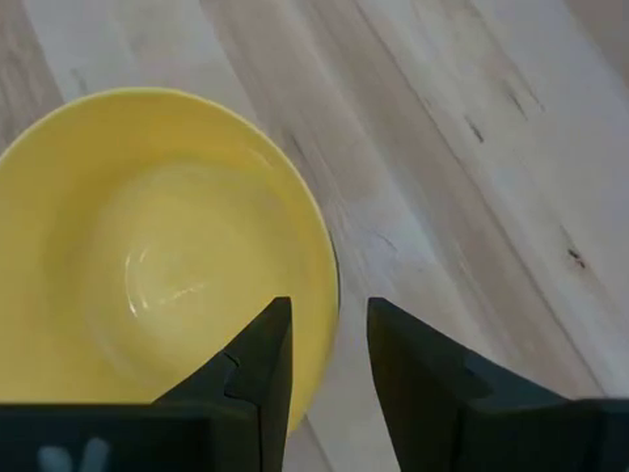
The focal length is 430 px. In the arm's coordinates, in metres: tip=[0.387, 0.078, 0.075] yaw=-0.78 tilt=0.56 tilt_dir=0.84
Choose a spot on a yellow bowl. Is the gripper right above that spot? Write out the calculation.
Yellow bowl: pixel (146, 228)
Spot straight below the gripper: (317, 316)
Offset right in the picture ~ -0.070 m
Offset up in the picture ~ 0.035 m
Picture right, in the arm's axes = (cos(yaw), sin(yaw)) = (cos(-0.78), sin(-0.78)) = (0.711, -0.703)
Picture up, in the arm's axes = (-sin(yaw), cos(yaw)) = (0.703, 0.711)
Move = offset right * picture right + offset up * picture up = -0.070 * (0.711, -0.703) + 0.035 * (0.703, 0.711) = (-0.025, 0.074) m
Target = tip + move = (0.387, 0.078) + (-0.025, 0.074) = (0.362, 0.152) m
Distance to move = sqrt((-0.025)**2 + 0.074**2) = 0.078 m
Lined up (within 0.02 m)? 0.078 >= 0.02, so no
